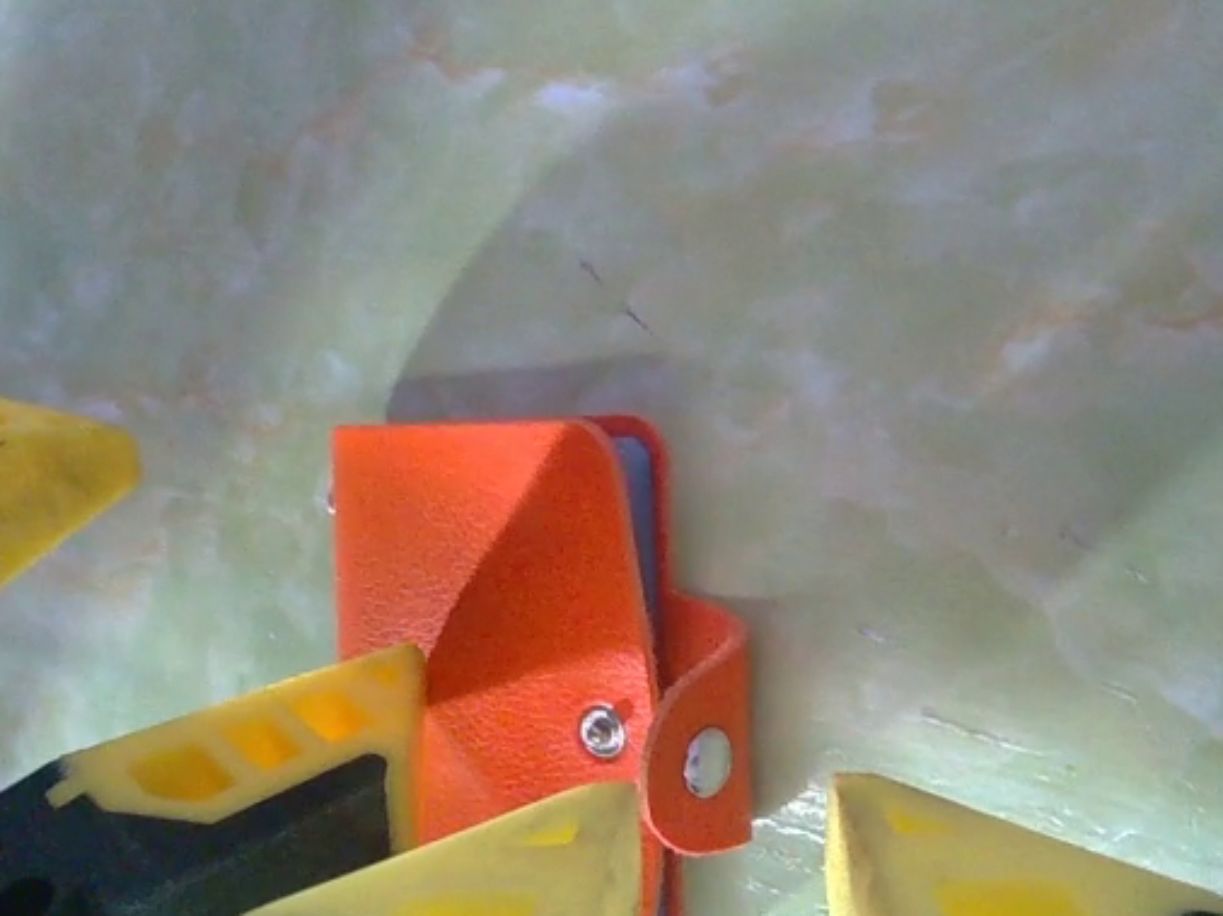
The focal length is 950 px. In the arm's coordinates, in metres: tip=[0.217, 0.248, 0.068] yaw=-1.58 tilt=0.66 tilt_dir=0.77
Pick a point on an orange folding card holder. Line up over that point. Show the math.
Orange folding card holder: pixel (491, 545)
Spot straight below the gripper: (909, 697)
Offset right in the picture ≈ -0.065 m
Offset up in the picture ≈ 0.024 m
Picture right, in the arm's axes = (cos(yaw), sin(yaw)) = (cos(-1.58), sin(-1.58)) = (-0.009, -1.000)
Picture up, in the arm's axes = (-sin(yaw), cos(yaw)) = (1.000, -0.009)
Move = offset right · picture right + offset up · picture up = -0.065 · (-0.009, -1.000) + 0.024 · (1.000, -0.009) = (0.025, 0.065) m
Goal = tip + move = (0.217, 0.248) + (0.025, 0.065) = (0.242, 0.313) m
Distance to move = √(0.025² + 0.065²) = 0.070 m
Lined up before moving (within 0.02 m)? 0.070 ≥ 0.02, so no
